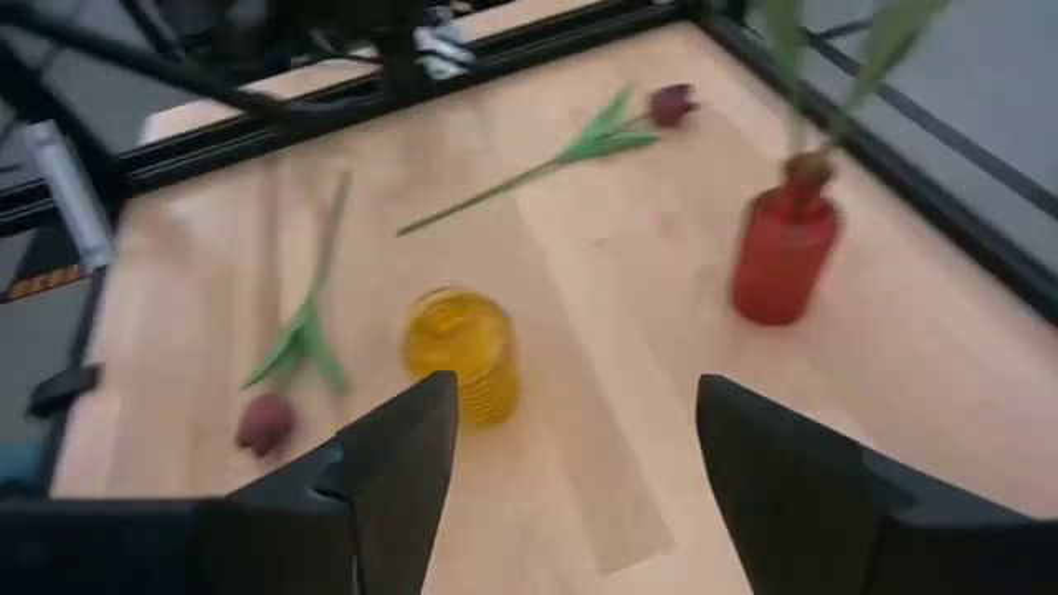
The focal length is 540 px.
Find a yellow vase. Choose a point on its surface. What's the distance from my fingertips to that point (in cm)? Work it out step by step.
Where the fingertips would meet: at (584, 391), depth ~ 10.9 cm
Yellow vase: at (463, 357), depth ~ 31.8 cm
Forward = object depth - fingertip depth = 31.8 - 10.9 = 20.9 cm
Right of the fingertips ~ -5.1 cm
Down from the fingertips ~ 1.6 cm
Distance = sqrt(forward**2 + right**2 + down**2) = sqrt(20.9**2 + (-5.1)**2 + 1.6**2) = 21.6 cm
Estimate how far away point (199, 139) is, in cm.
64.8
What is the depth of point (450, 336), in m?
0.317
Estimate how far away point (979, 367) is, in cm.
35.4
